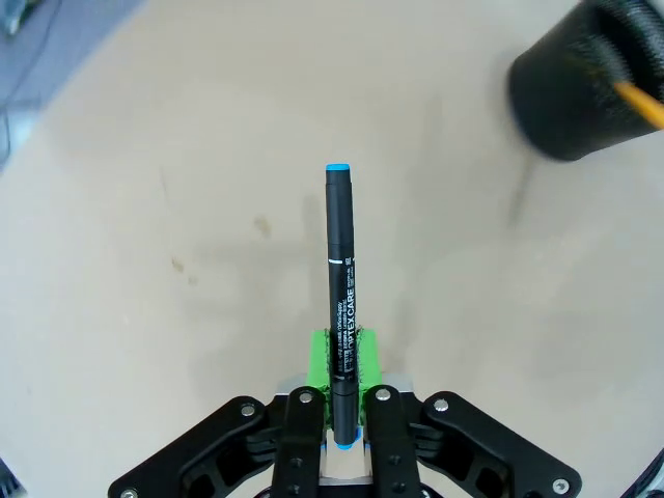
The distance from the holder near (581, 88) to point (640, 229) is 14.9 cm.
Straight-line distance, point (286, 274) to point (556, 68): 18.5 cm.
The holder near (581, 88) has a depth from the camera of 13.4 cm.
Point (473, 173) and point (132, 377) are 25.7 cm apart.
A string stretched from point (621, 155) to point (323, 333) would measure 24.5 cm.
